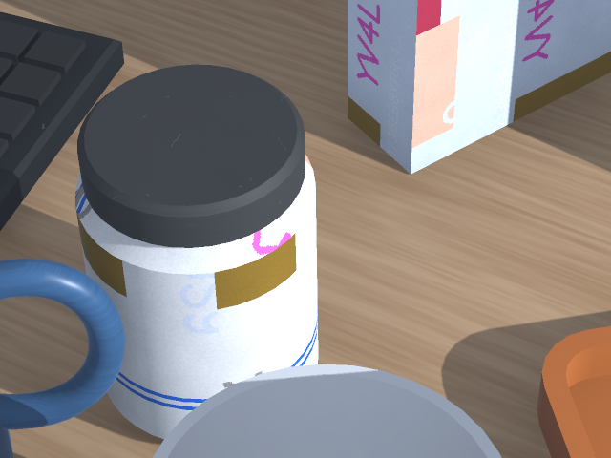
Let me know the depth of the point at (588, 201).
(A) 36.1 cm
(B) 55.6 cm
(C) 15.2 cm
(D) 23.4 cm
(B)

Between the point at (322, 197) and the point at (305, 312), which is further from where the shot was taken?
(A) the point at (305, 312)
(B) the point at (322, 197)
(B)

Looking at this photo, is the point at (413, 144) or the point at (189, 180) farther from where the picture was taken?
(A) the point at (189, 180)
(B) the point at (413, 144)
(B)

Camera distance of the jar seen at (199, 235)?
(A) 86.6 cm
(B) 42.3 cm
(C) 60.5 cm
(B)

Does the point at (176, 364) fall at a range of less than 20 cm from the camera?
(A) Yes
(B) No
(B)

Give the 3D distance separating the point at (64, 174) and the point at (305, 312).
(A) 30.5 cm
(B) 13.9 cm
(B)

